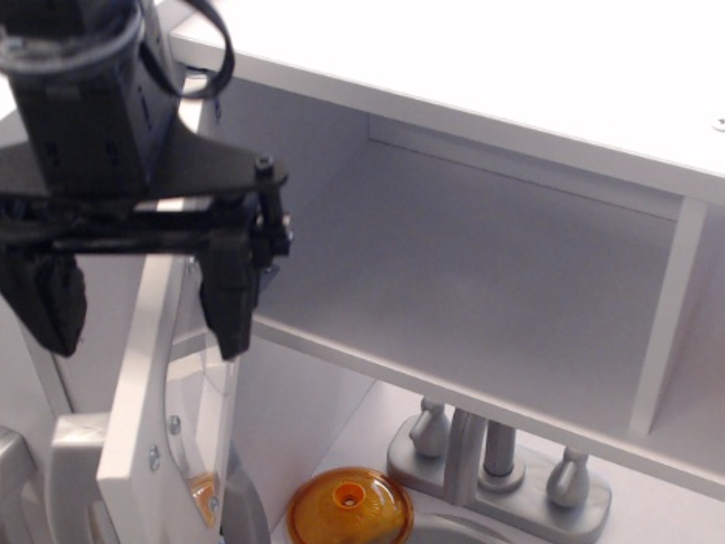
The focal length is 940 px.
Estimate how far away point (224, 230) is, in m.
0.273
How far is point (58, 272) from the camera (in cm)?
30.1
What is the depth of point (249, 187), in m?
0.264
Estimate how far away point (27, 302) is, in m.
0.291
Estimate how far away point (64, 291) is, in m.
0.306
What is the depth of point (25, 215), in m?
0.285
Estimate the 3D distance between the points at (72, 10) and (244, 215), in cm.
7.4
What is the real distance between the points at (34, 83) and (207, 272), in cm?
7.3
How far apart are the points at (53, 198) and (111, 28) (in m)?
0.054
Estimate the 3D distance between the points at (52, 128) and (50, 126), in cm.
0.1
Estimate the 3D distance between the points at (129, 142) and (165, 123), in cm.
3.2
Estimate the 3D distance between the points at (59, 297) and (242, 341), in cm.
6.0
